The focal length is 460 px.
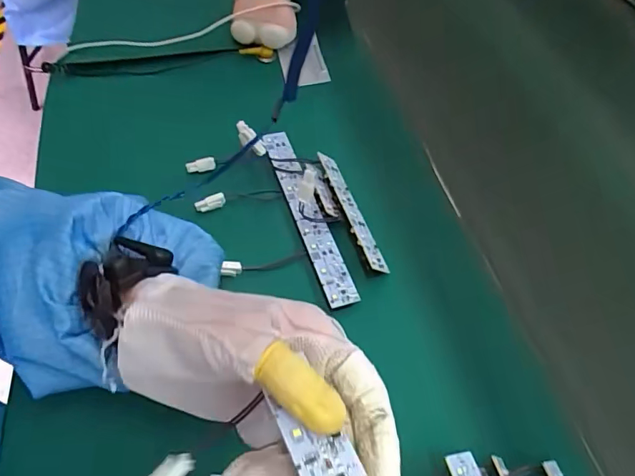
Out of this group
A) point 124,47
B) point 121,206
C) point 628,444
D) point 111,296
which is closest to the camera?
point 111,296

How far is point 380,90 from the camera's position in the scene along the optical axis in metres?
0.558

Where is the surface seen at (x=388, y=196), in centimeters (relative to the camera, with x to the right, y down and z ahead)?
(11.3, -6.7, 72.6)

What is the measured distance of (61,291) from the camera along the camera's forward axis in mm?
250

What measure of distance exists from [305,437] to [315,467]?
12mm

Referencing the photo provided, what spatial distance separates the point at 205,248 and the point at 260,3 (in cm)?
32.1

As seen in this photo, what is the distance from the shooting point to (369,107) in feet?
1.909

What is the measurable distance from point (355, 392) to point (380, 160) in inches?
20.09

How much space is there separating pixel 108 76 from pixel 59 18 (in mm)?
1211

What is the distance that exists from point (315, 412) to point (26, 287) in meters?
0.195

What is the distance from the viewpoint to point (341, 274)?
364mm

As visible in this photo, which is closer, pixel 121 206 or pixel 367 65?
pixel 121 206

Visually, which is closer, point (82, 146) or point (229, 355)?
point (229, 355)

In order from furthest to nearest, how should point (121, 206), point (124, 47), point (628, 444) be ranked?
point (124, 47)
point (628, 444)
point (121, 206)

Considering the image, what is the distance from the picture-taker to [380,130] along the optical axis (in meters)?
0.620

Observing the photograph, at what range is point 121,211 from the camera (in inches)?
11.80

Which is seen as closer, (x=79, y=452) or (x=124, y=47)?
(x=79, y=452)

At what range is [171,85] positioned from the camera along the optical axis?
0.532 meters

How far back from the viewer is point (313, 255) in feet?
1.222

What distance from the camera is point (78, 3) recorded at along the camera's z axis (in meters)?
1.450

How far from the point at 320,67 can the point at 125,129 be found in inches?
9.85

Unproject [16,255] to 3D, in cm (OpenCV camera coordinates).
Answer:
(-18.0, 1.0, 27.2)

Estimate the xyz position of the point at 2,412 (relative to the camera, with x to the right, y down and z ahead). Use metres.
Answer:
(-0.215, 0.119, 0.315)
